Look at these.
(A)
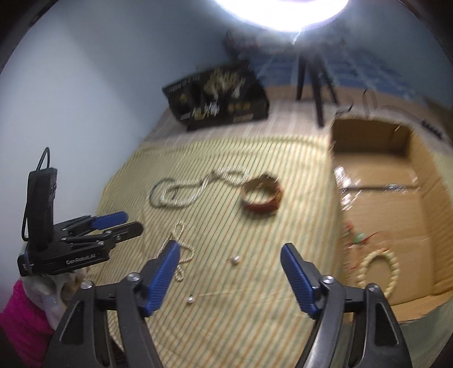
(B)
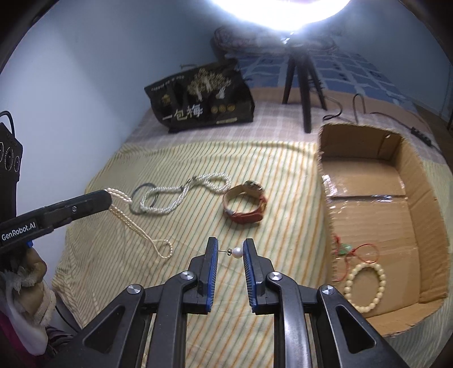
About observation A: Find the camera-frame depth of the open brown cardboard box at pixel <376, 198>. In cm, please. 17.4 centimetres
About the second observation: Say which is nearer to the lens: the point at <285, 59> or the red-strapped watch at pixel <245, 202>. The red-strapped watch at pixel <245, 202>
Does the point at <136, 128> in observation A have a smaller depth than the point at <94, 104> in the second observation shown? No
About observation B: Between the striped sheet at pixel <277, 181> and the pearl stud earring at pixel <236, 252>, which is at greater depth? The striped sheet
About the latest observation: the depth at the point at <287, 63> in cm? 60.8 centimetres
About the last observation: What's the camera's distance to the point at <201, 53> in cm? 72.9 centimetres
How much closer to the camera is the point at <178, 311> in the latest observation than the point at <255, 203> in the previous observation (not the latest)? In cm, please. 17.3 centimetres
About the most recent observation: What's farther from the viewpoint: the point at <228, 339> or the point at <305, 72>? The point at <305, 72>
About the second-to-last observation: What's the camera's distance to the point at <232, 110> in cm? 36.5 centimetres
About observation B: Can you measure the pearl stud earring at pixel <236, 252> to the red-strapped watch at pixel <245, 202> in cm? 13.3 centimetres
